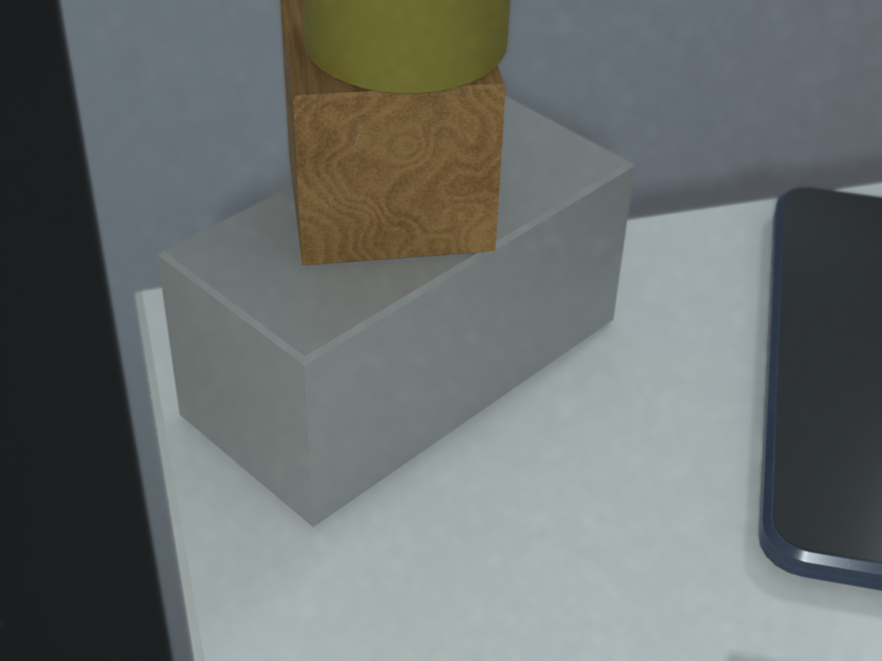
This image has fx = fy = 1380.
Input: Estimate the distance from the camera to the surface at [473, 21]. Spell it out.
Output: twenty-six centimetres
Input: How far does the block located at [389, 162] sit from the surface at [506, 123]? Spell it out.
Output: seven centimetres
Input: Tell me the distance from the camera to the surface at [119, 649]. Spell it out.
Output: one hundred centimetres
